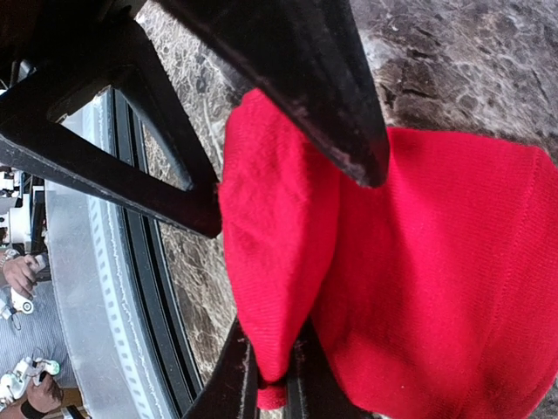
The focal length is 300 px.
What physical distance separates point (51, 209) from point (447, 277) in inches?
23.01

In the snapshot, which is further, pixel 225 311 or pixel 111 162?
pixel 225 311

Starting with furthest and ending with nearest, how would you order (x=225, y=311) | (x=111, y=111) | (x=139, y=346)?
1. (x=111, y=111)
2. (x=139, y=346)
3. (x=225, y=311)

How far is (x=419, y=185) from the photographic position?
0.205 ft

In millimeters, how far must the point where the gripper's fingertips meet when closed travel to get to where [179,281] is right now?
78

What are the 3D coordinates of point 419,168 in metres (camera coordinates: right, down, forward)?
(0.034, -0.010, 0.062)

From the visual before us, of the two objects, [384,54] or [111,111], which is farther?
[111,111]

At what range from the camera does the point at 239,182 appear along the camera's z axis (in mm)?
63

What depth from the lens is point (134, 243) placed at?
17.7cm

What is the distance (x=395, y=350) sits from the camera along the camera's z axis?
0.215 ft

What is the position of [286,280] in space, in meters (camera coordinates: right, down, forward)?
(0.003, 0.013, 0.056)

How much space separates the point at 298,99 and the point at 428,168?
41mm

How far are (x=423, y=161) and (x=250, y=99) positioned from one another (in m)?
0.043

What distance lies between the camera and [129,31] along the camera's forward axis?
80mm

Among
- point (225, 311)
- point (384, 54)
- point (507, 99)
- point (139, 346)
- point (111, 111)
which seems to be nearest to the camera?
point (507, 99)

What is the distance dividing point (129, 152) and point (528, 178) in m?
0.203

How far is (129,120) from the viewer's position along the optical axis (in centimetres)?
18.7

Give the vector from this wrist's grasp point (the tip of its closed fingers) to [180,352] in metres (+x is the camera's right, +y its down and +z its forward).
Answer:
(-0.052, 0.050, 0.069)

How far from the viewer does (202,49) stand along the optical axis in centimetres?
12.8

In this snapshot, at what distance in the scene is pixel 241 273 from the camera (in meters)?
0.061

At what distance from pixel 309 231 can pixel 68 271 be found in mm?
402

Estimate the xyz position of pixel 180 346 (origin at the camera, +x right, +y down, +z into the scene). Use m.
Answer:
(-0.050, 0.076, 0.149)

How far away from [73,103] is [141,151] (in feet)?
0.335

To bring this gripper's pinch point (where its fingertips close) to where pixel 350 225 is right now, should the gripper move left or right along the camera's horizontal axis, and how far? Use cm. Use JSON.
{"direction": "right", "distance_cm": 1.9}

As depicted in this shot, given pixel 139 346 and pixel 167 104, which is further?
pixel 139 346

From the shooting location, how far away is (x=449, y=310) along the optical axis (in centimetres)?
5.7

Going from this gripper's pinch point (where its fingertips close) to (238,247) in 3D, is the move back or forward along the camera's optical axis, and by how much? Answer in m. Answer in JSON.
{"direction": "back", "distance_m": 0.018}
